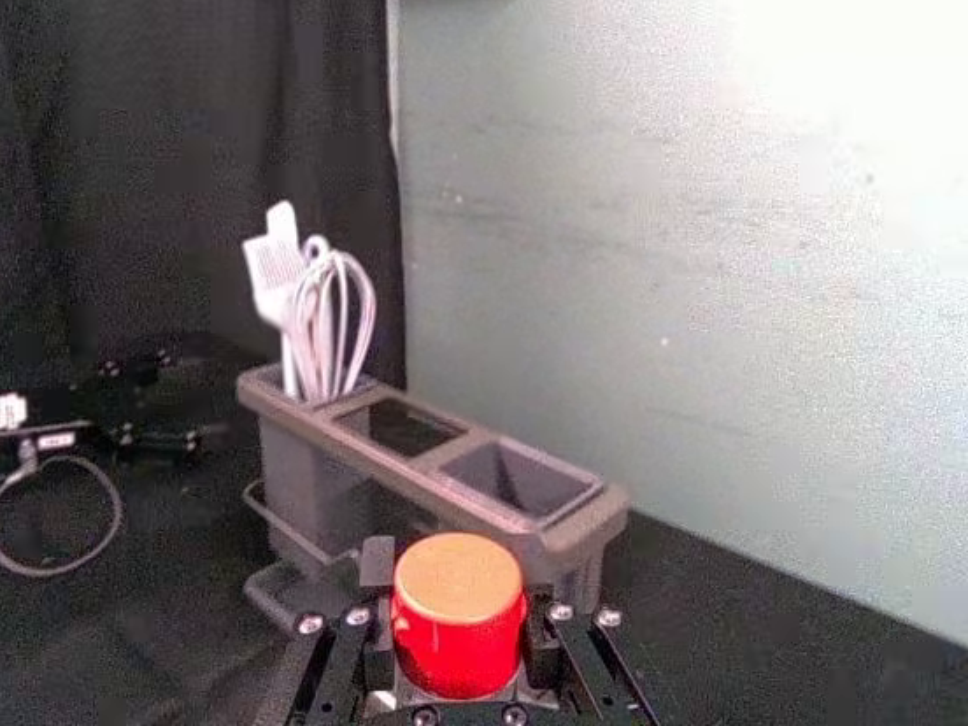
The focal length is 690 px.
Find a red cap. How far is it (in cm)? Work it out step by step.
Pixel: (458, 619)
Edges: (391, 616), (525, 616)
Apparent size = 525 - 391 = 134 px
Physical size: about 2.5 cm
Depth = focal length * physical size / apparent size = 690 * 2.5 / 134 = 12.9 cm
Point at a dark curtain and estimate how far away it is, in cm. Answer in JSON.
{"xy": [179, 113], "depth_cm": 88.7}
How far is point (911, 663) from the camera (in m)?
0.408
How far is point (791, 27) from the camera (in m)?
0.664
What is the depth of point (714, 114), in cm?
73.1
